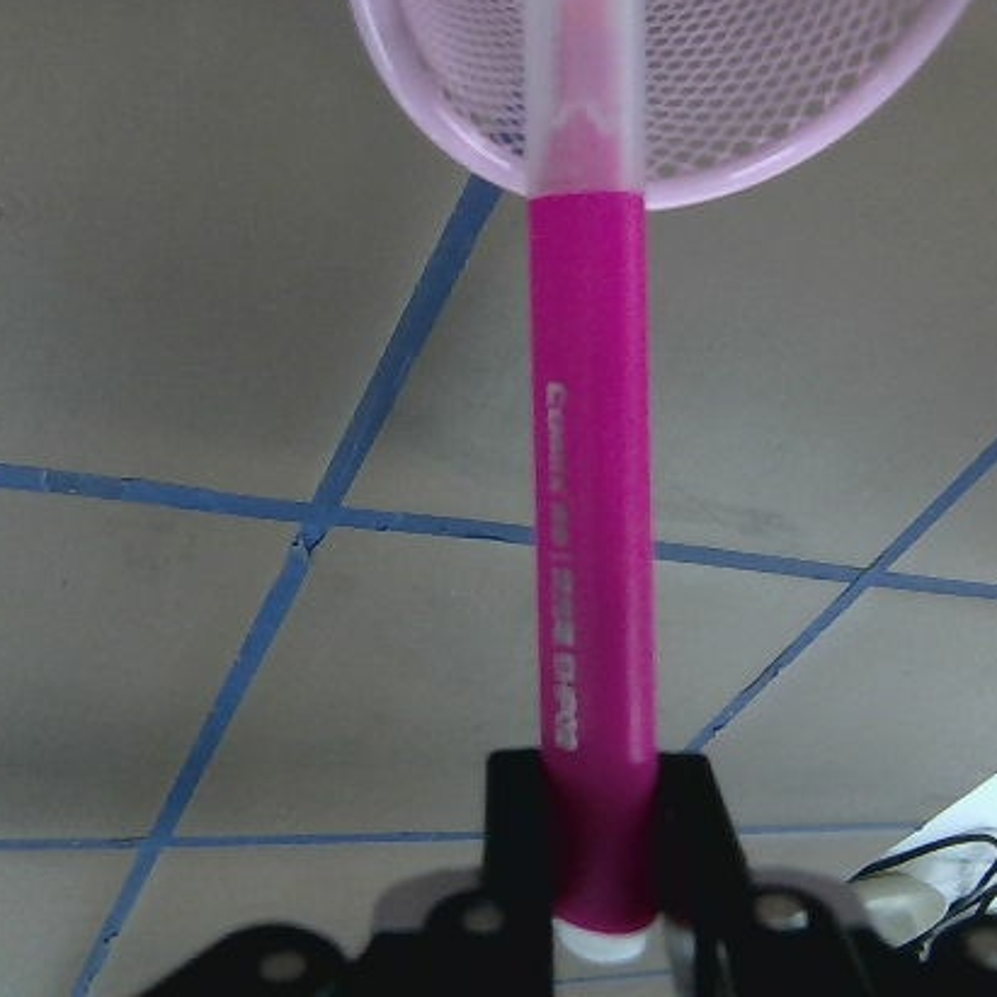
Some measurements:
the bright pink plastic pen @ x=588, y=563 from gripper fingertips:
45 millimeters.
